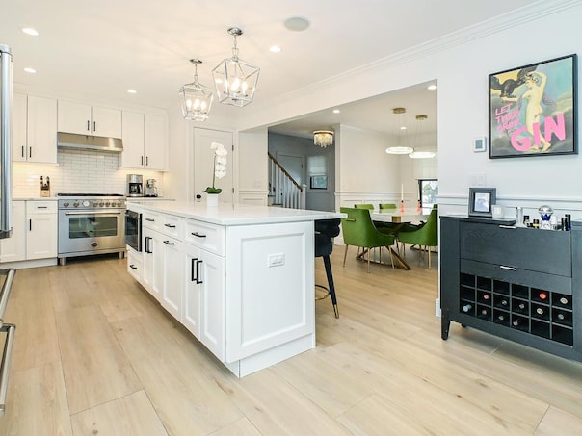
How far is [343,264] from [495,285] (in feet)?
8.62

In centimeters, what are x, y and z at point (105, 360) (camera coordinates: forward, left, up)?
(200, 114, -87)

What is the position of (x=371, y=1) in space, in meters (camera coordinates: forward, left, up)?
(2.38, -0.58, 1.58)

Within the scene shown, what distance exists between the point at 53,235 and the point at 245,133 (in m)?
3.35

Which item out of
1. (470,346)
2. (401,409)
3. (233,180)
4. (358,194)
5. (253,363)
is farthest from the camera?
(358,194)

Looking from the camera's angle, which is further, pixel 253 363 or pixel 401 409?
pixel 253 363

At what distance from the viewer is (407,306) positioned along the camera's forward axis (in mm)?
3030

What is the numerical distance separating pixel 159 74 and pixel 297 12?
209 centimetres

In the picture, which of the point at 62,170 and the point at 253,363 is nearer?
the point at 253,363

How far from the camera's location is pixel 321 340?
2.31 m

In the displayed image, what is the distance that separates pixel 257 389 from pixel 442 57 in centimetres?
302

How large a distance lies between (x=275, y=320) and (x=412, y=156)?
5.00m

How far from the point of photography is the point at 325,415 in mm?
1540

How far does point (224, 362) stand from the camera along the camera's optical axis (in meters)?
1.78

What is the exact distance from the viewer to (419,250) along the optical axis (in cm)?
538

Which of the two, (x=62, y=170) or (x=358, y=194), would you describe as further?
(x=358, y=194)

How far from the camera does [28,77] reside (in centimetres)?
399

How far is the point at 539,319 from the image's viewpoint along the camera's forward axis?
194 centimetres

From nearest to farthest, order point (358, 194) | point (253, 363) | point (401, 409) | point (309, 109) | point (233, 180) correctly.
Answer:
point (401, 409), point (253, 363), point (309, 109), point (233, 180), point (358, 194)

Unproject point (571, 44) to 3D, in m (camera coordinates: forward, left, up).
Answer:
(2.25, -1.90, 1.18)

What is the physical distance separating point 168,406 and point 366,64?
346 centimetres

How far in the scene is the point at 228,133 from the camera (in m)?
5.76

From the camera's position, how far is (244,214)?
2.10 m
